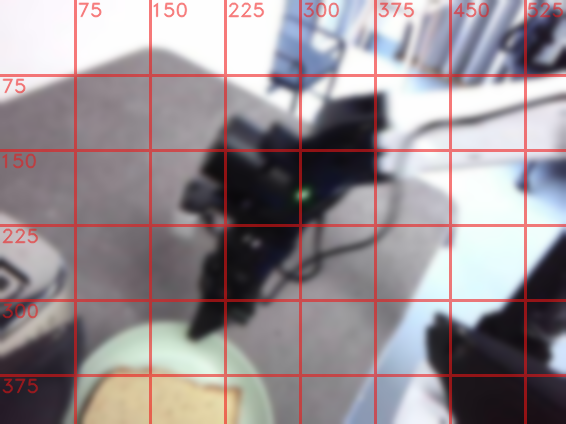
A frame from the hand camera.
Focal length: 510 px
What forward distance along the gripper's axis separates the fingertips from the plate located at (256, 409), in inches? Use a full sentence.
The approach-axis offset between the TCP and the plate located at (256, 409) is 12.7 inches.
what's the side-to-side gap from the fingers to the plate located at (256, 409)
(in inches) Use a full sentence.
Centering the tool tip on the plate located at (256, 409) calls for a sideways translation of 0.1 inches to the left.
